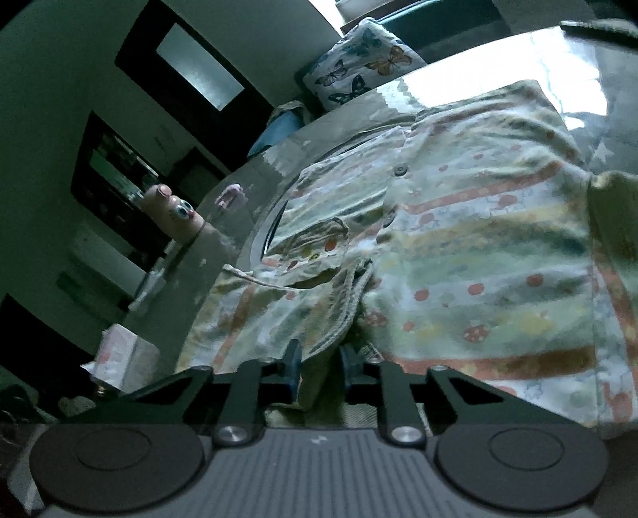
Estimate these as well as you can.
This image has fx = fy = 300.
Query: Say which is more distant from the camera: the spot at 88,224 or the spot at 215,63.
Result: the spot at 88,224
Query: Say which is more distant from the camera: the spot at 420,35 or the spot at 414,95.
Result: the spot at 420,35
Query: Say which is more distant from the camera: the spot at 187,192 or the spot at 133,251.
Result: the spot at 133,251
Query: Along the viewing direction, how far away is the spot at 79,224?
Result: ~3.52 m
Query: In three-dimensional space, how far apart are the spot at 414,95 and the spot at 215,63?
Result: ~2.58 m
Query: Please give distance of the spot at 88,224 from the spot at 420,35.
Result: ~4.95 m
